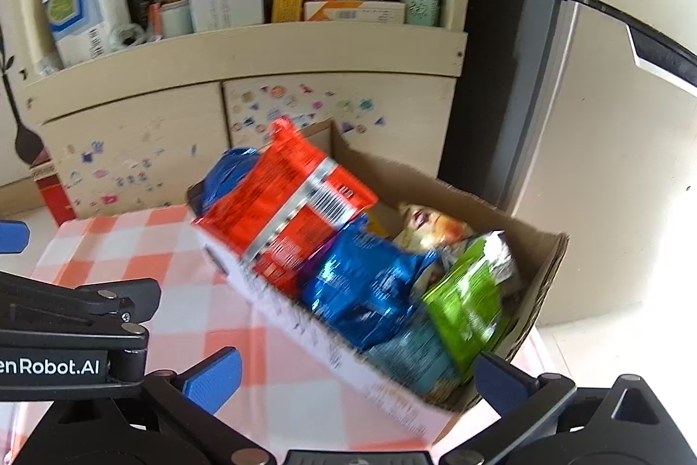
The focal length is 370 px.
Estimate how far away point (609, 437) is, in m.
0.053
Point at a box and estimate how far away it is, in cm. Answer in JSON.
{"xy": [334, 10], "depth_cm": 32.3}
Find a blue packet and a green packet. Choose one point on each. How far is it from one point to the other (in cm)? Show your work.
Blue packet: pixel (361, 285), depth ≈ 23.1 cm
Green packet: pixel (464, 307), depth ≈ 23.8 cm
Difference across the image ≈ 7.2 cm
Depth difference = 23.8 - 23.1 = 0.7 cm
Distance = sqrt(difference across the image^2 + depth difference^2) = sqrt(7.2^2 + 0.7^2) = 7.2 cm
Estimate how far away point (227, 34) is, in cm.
29.8
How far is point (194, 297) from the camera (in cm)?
32.0
